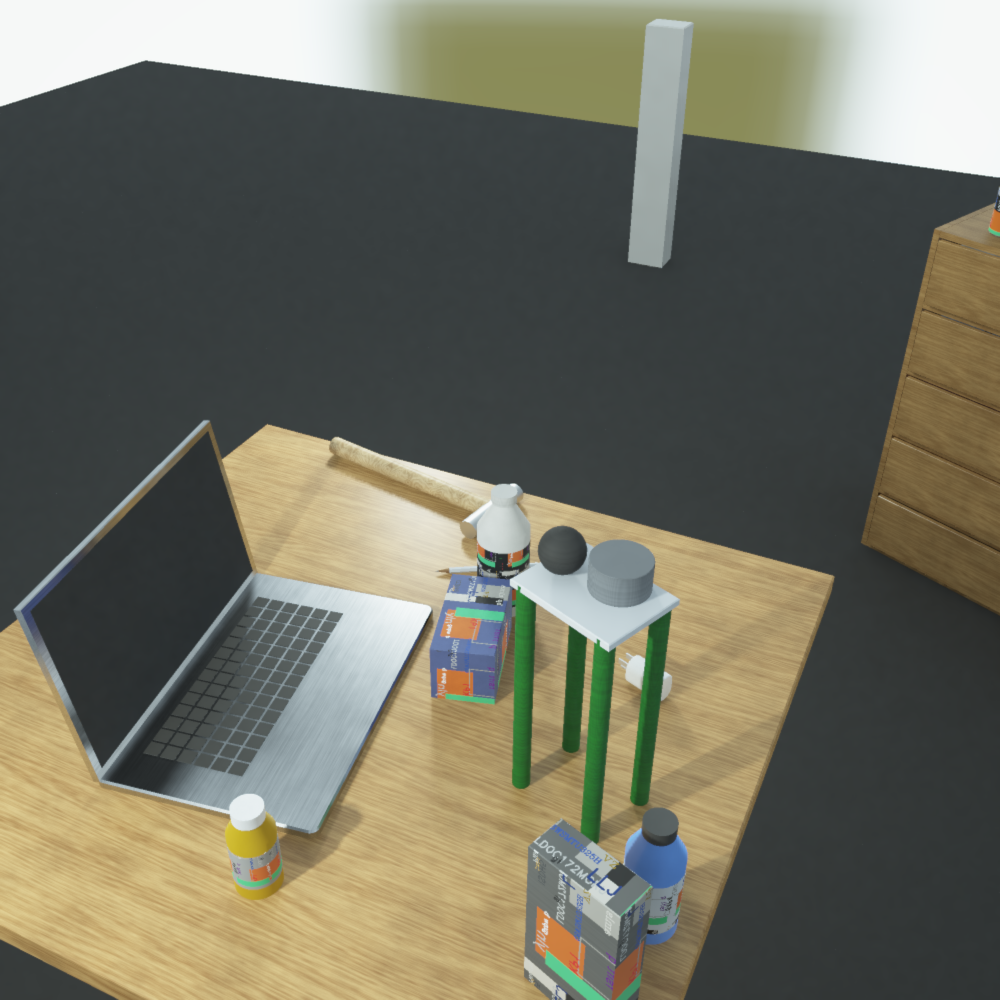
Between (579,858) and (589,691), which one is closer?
(579,858)

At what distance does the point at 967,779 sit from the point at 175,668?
1526 millimetres

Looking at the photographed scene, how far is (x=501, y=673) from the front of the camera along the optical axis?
1.27 meters

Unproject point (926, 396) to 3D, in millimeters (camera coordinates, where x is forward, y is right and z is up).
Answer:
(2397, 912, 221)

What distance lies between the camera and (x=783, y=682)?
126.0 centimetres

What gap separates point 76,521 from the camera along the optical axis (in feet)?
8.99

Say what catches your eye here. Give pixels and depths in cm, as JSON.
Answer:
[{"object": "ball", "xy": [562, 550], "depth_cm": 97.0}, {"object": "laptop", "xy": [212, 655], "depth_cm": 127.1}]

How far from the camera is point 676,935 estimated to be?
992 millimetres

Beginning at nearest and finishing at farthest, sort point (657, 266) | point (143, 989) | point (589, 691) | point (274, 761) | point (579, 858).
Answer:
point (579, 858), point (143, 989), point (274, 761), point (589, 691), point (657, 266)

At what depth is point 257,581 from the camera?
1.38m

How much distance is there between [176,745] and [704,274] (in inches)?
128.12

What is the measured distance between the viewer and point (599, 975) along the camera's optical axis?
864mm

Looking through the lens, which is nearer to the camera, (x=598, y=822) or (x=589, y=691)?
(x=598, y=822)

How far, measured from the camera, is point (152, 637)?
1194 millimetres

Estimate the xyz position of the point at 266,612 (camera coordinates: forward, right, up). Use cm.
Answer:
(133.3, -27.8, -13.4)

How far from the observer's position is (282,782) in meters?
1.12

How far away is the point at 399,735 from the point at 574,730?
0.19 m

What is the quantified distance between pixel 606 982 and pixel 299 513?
832 millimetres
